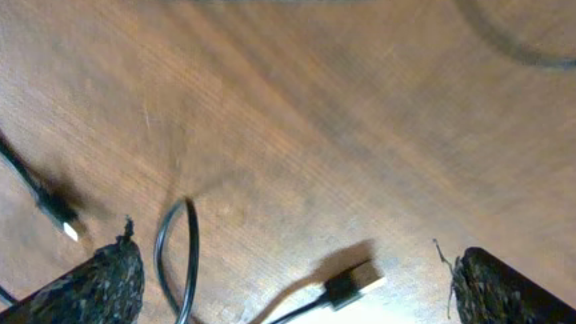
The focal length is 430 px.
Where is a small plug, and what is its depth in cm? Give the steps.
Pixel: (359, 279)
Edges: (326, 298), (377, 271)
Size in the image = sqrt((377 - 326)^2 + (298 - 271)^2) = 58 px
Physical size: about 2.9 cm
Distance = focal length * physical size / size in the image = 430 * 2.9 / 58 = 21.5 cm
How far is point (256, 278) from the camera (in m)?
0.21
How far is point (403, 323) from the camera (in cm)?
22.9
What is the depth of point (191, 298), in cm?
20.9
